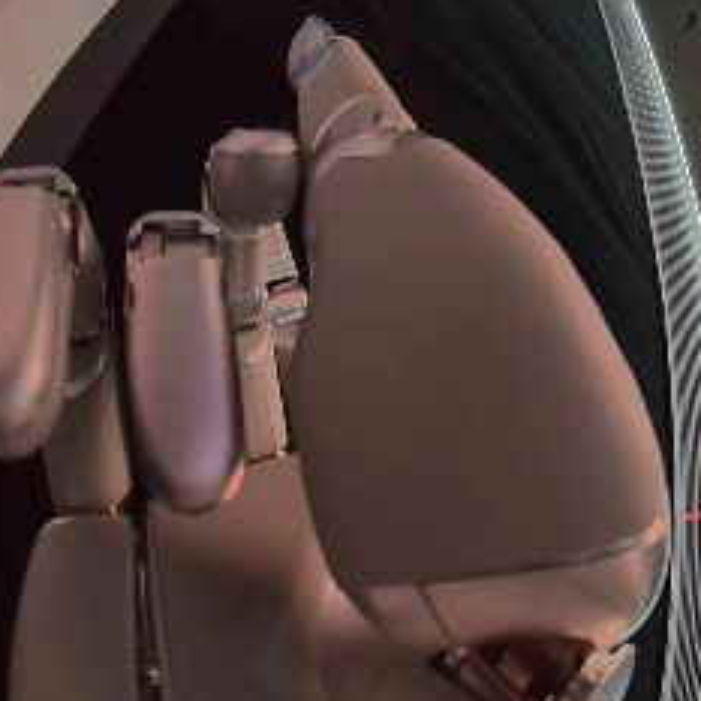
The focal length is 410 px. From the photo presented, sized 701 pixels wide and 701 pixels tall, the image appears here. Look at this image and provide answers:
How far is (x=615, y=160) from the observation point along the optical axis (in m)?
1.417

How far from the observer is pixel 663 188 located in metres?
1.459

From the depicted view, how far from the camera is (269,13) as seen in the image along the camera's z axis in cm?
65.3

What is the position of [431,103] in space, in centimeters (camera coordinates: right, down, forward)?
(19.5, -45.6, 86.2)

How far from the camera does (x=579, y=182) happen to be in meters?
1.197

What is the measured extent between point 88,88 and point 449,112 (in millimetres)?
842

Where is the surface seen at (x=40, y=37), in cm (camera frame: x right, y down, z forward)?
(-17.7, -12.7, 15.6)

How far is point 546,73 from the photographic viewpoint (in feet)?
4.028

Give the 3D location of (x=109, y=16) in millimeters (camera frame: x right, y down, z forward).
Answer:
(-187, -189, 227)

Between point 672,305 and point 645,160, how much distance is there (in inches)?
24.37

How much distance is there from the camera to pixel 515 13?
1.211 metres

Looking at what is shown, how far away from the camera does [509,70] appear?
1.091 m

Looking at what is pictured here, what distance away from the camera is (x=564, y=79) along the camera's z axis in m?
1.305

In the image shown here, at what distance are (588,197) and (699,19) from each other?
1.281 metres

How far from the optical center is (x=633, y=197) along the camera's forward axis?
1.451 m
